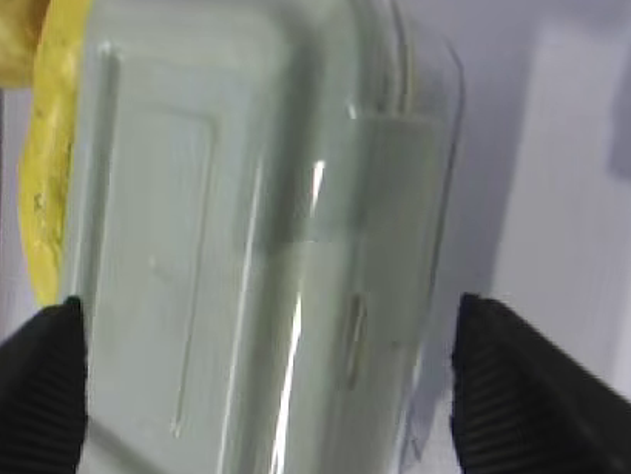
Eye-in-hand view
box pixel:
(x=238, y=203)
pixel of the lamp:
No lamp in this image.
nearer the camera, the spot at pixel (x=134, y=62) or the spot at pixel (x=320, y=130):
spot at pixel (x=320, y=130)
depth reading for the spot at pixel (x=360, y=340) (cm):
14.8
